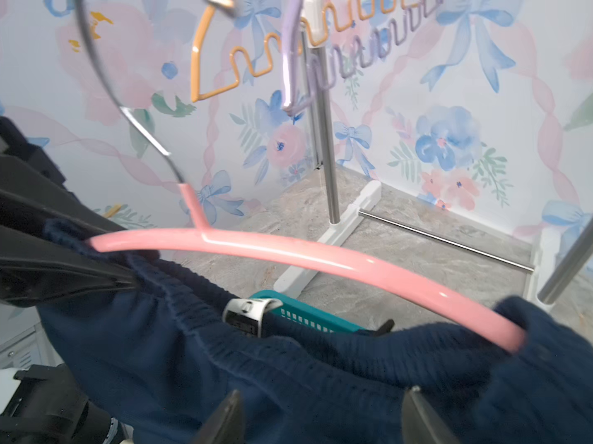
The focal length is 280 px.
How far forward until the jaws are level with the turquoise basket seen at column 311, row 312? 25.9 cm.
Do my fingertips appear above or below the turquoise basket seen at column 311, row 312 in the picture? Below.
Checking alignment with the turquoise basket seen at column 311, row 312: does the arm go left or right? Left.
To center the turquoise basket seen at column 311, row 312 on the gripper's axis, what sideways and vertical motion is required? 2.8 cm to the left, 17.0 cm down.
